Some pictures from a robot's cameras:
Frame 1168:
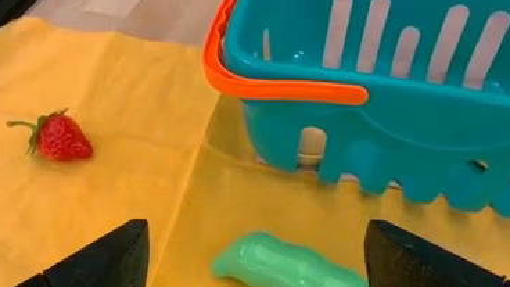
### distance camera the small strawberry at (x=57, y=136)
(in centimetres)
About 27.3 cm.

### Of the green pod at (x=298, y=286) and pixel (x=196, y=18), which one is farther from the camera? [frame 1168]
Pixel (x=196, y=18).

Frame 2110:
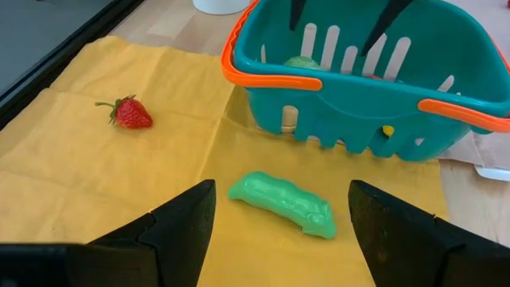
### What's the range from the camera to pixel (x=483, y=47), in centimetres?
About 23.2 cm.

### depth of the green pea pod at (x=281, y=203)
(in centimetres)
About 21.2 cm.

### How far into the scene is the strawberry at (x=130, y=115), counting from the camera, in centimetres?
About 27.1 cm.

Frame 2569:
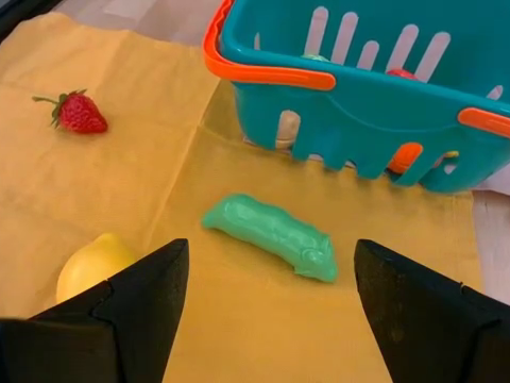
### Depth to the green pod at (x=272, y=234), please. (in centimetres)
About 21.2 cm.

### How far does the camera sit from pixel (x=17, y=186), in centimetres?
About 24.6 cm.

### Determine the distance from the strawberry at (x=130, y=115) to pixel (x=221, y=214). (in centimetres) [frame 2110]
About 13.5 cm.

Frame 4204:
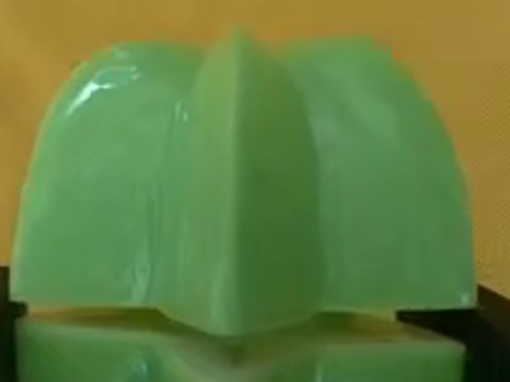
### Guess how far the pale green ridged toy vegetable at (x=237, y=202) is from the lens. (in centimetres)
About 8.8 cm.

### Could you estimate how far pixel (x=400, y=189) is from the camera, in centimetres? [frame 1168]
About 27.4 cm.

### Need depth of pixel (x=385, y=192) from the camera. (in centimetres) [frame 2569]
About 26.0 cm.

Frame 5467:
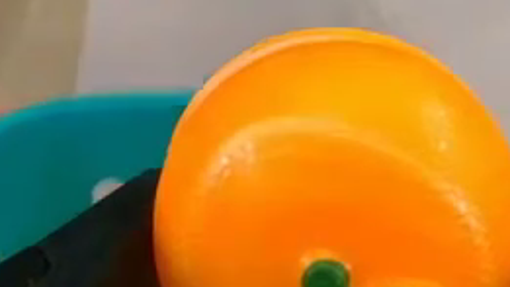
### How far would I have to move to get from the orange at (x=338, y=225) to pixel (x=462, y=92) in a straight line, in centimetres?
About 2.7 cm.

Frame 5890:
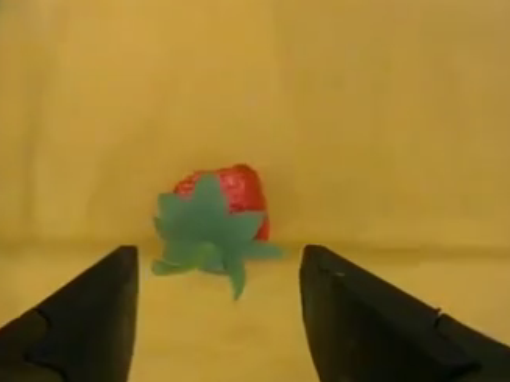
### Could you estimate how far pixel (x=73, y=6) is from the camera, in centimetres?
About 18.6 cm.

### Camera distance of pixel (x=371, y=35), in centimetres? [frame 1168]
About 34.0 cm.

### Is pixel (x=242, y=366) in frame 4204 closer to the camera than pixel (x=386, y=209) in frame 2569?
Yes.

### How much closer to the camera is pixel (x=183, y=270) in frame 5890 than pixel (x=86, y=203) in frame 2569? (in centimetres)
7.2 cm.

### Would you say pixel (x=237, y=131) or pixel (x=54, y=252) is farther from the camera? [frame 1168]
Pixel (x=237, y=131).

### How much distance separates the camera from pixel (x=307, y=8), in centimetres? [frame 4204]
About 13.4 cm.

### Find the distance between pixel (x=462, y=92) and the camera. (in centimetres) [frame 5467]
About 8.6 cm.

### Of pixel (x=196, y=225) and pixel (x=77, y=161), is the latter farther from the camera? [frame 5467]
Yes.

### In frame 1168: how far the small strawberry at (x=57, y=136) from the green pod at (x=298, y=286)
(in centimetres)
About 17.2 cm.

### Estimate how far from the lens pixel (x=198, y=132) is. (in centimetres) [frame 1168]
About 30.4 cm.

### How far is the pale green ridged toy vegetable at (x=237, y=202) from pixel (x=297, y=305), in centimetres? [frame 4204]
About 1.3 cm.

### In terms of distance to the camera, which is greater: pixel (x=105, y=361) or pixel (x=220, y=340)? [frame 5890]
Pixel (x=220, y=340).

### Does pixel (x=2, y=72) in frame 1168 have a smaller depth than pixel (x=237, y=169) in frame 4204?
No.

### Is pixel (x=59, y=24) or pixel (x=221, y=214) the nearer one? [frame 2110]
Pixel (x=221, y=214).

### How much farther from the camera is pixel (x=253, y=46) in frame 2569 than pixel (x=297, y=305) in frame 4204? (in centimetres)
17.8 cm.

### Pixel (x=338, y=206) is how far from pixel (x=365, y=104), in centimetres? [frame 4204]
About 1.2 cm.

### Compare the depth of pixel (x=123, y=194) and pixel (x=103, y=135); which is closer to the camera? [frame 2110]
Pixel (x=123, y=194).

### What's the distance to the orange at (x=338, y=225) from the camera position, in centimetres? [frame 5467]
About 7.7 cm.

